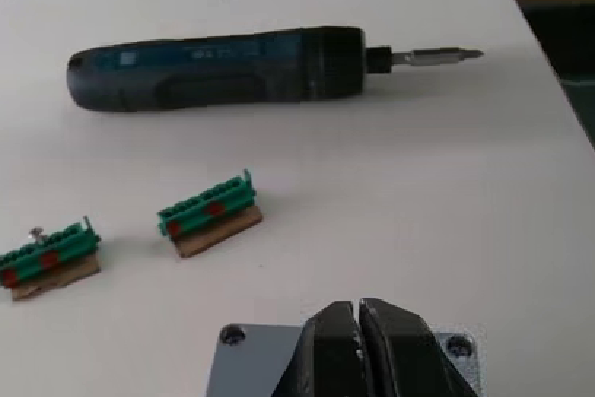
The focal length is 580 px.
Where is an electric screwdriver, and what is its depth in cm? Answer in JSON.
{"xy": [302, 63], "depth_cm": 30.7}
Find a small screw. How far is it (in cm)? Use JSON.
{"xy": [234, 334], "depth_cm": 17.8}
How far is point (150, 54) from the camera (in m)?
0.32
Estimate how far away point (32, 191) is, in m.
0.31
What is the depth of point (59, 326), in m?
0.25
